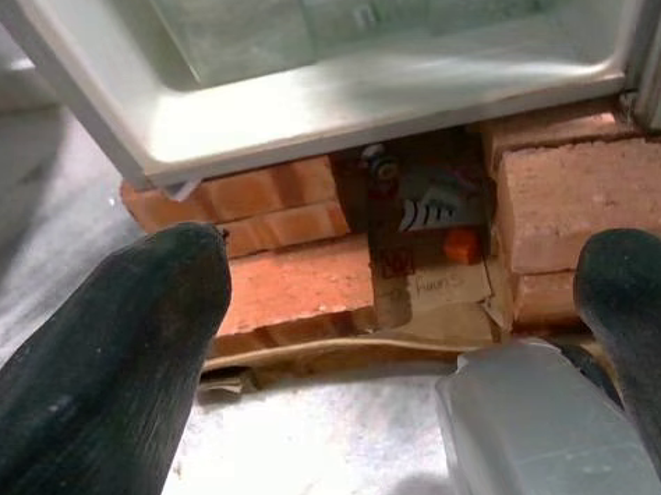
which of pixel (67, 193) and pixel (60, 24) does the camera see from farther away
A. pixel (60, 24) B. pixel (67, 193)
B
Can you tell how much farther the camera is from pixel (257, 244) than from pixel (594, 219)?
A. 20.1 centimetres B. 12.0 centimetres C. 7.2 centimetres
A
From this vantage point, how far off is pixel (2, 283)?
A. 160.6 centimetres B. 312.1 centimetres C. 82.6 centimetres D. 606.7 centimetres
C
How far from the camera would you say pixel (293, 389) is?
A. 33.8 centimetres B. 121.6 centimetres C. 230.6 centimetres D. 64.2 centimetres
D
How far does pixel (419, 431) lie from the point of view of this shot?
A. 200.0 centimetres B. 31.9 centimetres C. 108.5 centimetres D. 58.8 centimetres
D
